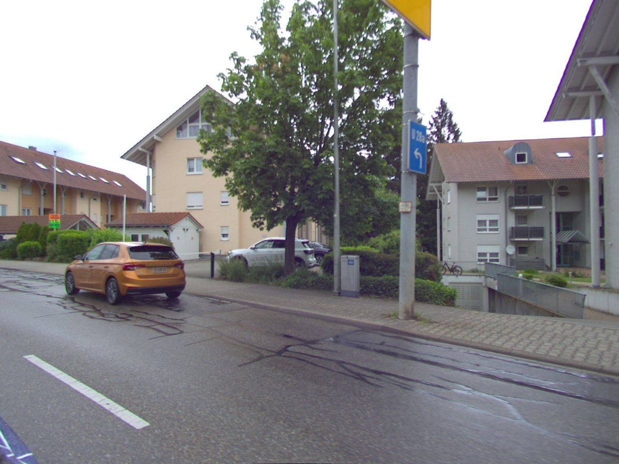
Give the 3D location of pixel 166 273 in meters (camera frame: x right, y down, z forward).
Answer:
(-3.14, 0.89, 8.41)

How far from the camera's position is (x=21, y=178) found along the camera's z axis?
39679 millimetres

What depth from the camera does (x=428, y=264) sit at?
11.5 metres

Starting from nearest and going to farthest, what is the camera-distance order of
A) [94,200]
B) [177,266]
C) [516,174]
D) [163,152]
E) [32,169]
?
[177,266], [163,152], [516,174], [32,169], [94,200]

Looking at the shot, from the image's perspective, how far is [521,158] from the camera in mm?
38686

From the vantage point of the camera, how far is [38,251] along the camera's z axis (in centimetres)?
2540

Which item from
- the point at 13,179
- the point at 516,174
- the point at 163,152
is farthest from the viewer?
the point at 13,179

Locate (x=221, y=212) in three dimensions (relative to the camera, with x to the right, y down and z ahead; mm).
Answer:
(-7041, -1550, 30550)

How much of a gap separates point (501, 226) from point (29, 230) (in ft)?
126

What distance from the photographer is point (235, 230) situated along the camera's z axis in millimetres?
30326

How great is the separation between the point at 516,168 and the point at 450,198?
6.39 metres

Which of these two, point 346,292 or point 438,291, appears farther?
point 346,292

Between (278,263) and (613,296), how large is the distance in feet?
42.5

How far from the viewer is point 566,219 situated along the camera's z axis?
39.2 meters

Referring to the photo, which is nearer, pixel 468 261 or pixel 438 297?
pixel 438 297

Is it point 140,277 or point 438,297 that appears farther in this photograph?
point 438,297

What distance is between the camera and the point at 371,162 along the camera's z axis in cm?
1204

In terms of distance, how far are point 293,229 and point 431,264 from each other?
14.8 feet

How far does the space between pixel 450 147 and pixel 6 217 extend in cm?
4715

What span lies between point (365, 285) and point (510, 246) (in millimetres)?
30089

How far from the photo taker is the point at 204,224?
3076 cm

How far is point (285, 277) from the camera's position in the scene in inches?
508

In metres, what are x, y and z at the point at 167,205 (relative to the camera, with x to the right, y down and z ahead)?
(-11.61, -2.11, 31.30)
